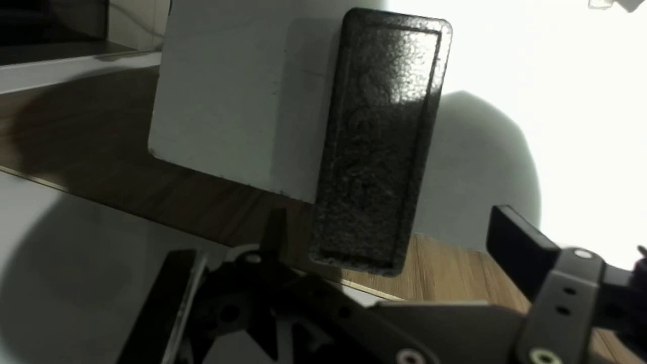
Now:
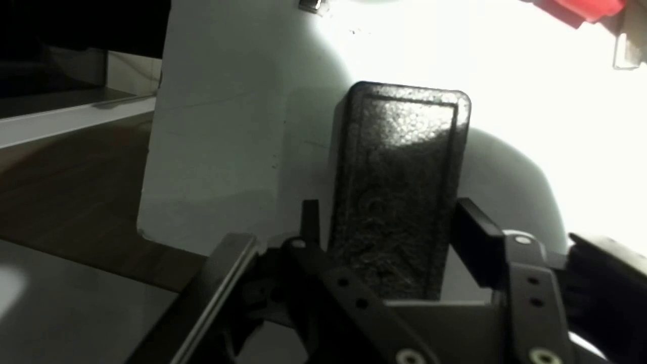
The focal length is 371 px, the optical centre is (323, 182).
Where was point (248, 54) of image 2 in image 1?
out of view
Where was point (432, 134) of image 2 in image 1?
[417, 60]
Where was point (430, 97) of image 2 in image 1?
[417, 24]
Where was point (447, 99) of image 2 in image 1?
[432, 26]
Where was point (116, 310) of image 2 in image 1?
[124, 241]
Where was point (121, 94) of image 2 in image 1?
[122, 48]
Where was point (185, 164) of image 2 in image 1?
[192, 89]
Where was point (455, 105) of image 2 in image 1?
[439, 32]
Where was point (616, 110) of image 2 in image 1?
[590, 48]
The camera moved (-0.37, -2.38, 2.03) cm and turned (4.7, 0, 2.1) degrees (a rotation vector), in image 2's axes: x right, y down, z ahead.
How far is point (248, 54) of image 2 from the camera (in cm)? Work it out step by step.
Match in image 1: out of view, so can't triangulate
Depth by eye ~ 19.2 cm
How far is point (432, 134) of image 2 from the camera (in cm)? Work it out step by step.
Match in image 1: (417, 60)
Lens distortion: small
With the camera's turn undone = (417, 60) rotated by (-4.7, 0, -2.1) degrees = (411, 90)
Disparity in y = 90 - 134 = -44 px
Pixels from centre = 90 - 182 = -92 px
Depth = (focal length * move down - pixels from centre * move ahead) / disparity = (371 * (-2.38) - (-92) * 2.03) / (-44) = (-882.98 - (-186.76)) / (-44) = -696.22 / (-44) = 15.8 cm
